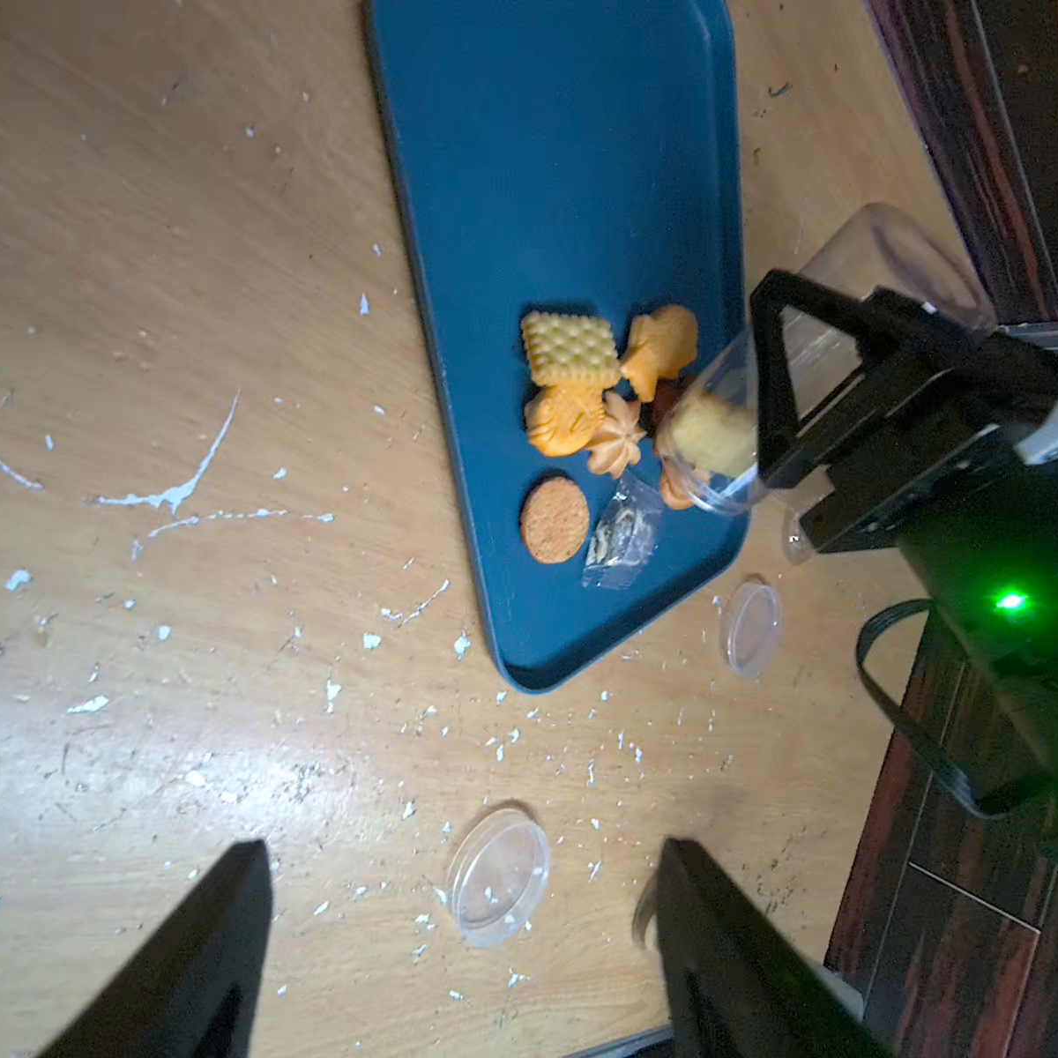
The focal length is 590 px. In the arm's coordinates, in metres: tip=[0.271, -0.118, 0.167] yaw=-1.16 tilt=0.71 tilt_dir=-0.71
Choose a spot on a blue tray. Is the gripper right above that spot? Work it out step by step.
Blue tray: pixel (548, 166)
Spot straight below the gripper: (194, 618)
Offset right in the picture ≈ 0.165 m
Offset up in the picture ≈ 0.175 m
Picture right, in the arm's axes = (cos(yaw), sin(yaw)) = (cos(-1.16), sin(-1.16)) = (0.399, -0.917)
Picture up, in the arm's axes = (-sin(yaw), cos(yaw)) = (0.917, 0.399)
Move = offset right * picture right + offset up * picture up = 0.165 * (0.399, -0.917) + 0.175 * (0.917, 0.399) = (0.226, -0.081) m
Target = tip + move = (0.271, -0.118) + (0.226, -0.081) = (0.497, -0.199) m
Length of the move = sqrt(0.226^2 + (-0.081)^2) = 0.240 m
Lined up (within 0.02 m)? 0.240 >= 0.02, so no
